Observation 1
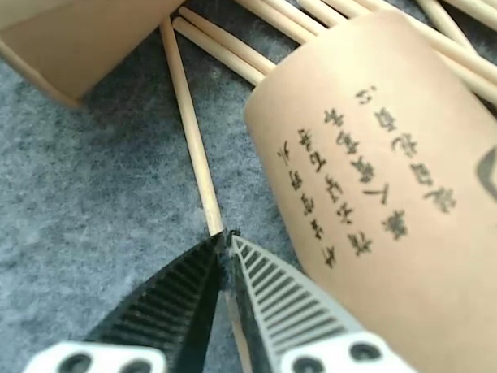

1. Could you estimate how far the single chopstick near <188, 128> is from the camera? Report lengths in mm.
140
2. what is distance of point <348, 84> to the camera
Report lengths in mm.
82
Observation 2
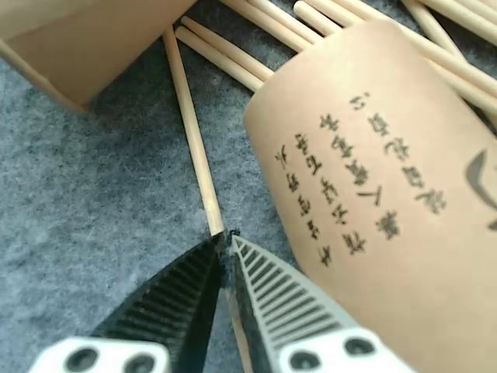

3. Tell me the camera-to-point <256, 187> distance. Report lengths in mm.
138
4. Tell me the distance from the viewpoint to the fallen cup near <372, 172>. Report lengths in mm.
77
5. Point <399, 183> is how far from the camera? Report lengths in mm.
75
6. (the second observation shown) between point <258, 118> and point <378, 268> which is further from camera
point <258, 118>
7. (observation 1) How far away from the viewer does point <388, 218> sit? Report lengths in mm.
76
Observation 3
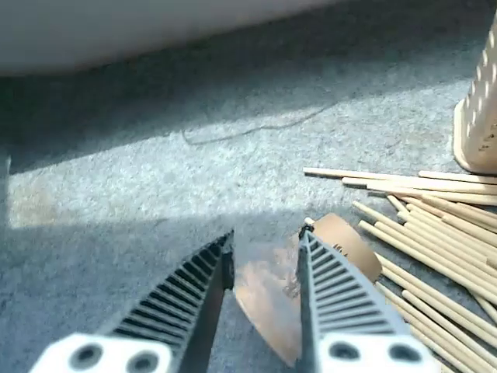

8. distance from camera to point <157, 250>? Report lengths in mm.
325
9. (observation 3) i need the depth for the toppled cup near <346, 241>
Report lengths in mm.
221
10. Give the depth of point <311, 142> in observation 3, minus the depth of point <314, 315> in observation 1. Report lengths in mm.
245
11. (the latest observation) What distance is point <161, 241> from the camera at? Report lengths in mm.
328
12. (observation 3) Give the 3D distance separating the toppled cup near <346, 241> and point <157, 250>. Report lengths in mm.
180
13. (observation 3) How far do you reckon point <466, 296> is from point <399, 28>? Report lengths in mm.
260
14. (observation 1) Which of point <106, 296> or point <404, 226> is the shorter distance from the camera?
point <404, 226>
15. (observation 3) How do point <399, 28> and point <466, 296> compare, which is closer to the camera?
point <466, 296>
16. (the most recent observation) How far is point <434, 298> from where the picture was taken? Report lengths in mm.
245
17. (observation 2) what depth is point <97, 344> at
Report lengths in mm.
72
